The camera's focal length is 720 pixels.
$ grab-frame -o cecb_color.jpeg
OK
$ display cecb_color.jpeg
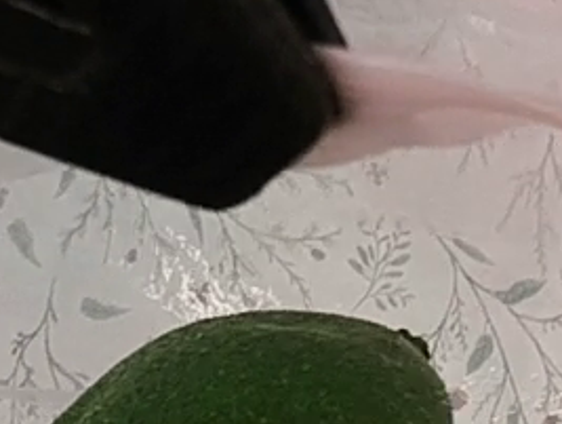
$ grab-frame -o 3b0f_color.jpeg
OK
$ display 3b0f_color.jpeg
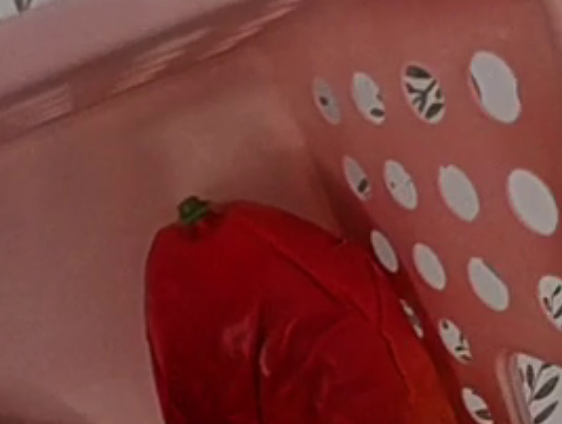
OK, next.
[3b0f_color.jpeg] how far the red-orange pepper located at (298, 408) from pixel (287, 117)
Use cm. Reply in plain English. The real-world distance between the red-orange pepper located at (298, 408) and pixel (287, 117) is approximately 5.9 cm.
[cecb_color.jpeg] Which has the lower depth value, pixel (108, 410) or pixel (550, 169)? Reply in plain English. Of pixel (108, 410) and pixel (550, 169), the one in front from the camera's view is pixel (108, 410).
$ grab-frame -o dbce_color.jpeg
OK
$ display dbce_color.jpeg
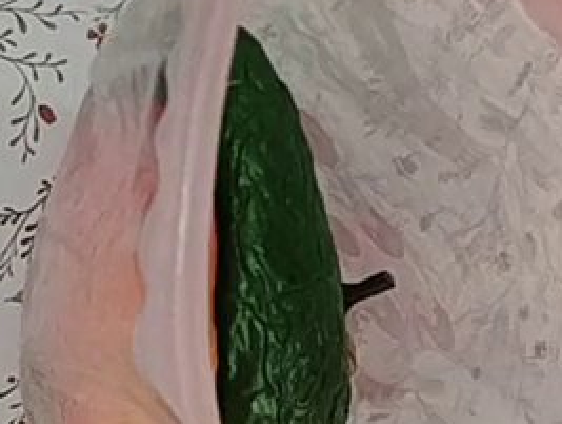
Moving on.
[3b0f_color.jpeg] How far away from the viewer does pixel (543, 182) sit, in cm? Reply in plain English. The depth of pixel (543, 182) is 7.9 cm.
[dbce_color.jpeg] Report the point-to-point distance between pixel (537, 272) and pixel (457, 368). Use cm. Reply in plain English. The distance of pixel (537, 272) from pixel (457, 368) is about 10.5 cm.
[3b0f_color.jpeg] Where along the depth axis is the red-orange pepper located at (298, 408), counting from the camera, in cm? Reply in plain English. The depth at the red-orange pepper located at (298, 408) is 10.6 cm.
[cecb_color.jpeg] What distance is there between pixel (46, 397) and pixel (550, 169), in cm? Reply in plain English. The actual distance between pixel (46, 397) and pixel (550, 169) is close to 30.0 cm.
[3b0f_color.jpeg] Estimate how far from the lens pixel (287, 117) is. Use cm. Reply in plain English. Pixel (287, 117) appears at a camera distance of 14.0 cm.
